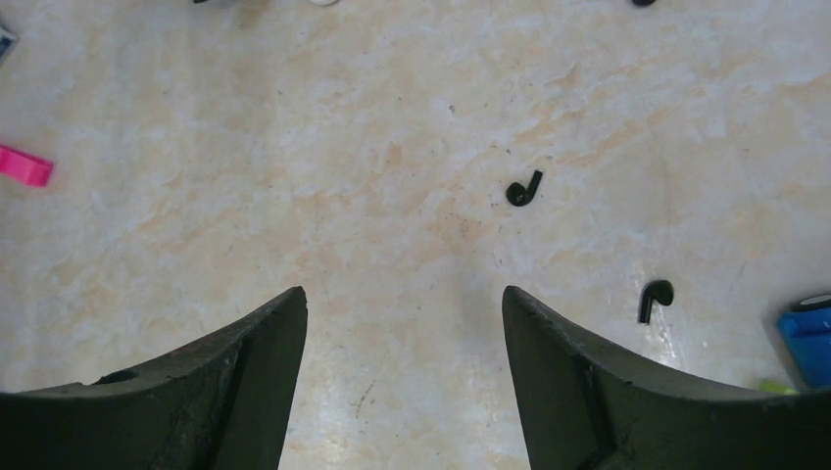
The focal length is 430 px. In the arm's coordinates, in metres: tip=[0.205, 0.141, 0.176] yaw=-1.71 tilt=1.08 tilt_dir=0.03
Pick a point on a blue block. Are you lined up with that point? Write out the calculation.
Blue block: pixel (806, 338)
Spot straight below the gripper: (476, 307)
Error right in the image ~ 0.184 m
Error up in the image ~ -0.019 m
Image right, in the arm's axes = (cos(yaw), sin(yaw)) = (cos(-1.71), sin(-1.71)) = (-0.139, -0.990)
Image up, in the arm's axes = (-sin(yaw), cos(yaw)) = (0.990, -0.139)
Move = error right * image right + error up * image up = 0.184 * (-0.139, -0.990) + (-0.019) * (0.990, -0.139) = (-0.044, -0.180) m
Target = tip + move = (0.205, 0.141) + (-0.044, -0.180) = (0.161, -0.039) m
Distance to move = sqrt((-0.044)**2 + (-0.180)**2) = 0.185 m
Lined up (within 0.02 m)? 0.185 >= 0.02, so no
